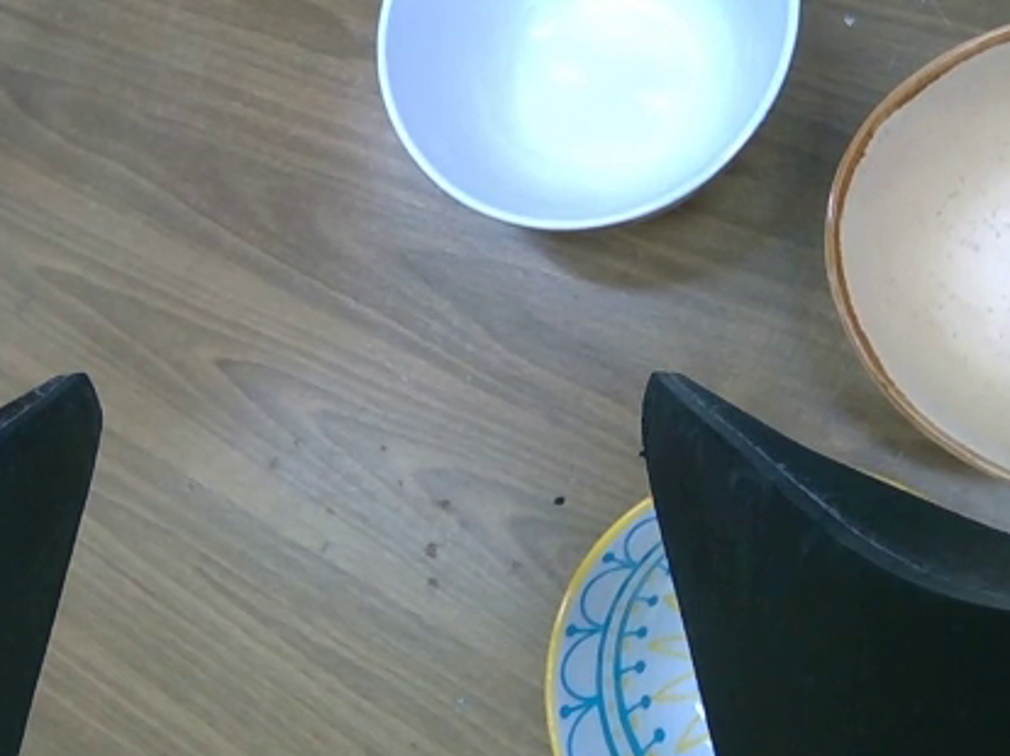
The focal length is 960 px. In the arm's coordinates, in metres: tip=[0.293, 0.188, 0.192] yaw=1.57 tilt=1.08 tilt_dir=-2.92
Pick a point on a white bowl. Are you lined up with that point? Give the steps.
White bowl: at (589, 10)
Going straight down, the gripper lands at: (594, 414)
Offset right in the picture ≈ 0.007 m
Offset up in the picture ≈ 0.130 m
Picture right, in the arm's axes = (cos(yaw), sin(yaw)) = (cos(1.57), sin(1.57)) = (0.001, 1.000)
Picture up, in the arm's axes = (-sin(yaw), cos(yaw)) = (-1.000, 0.001)
Move = offset right * picture right + offset up * picture up = 0.007 * (0.001, 1.000) + 0.130 * (-1.000, 0.001) = (-0.130, 0.007) m
Goal = tip + move = (0.293, 0.188) + (-0.130, 0.007) = (0.163, 0.195) m
Distance to move = sqrt((-0.130)^2 + 0.007^2) = 0.130 m
Lined up (within 0.02 m)? 0.130 >= 0.02, so no
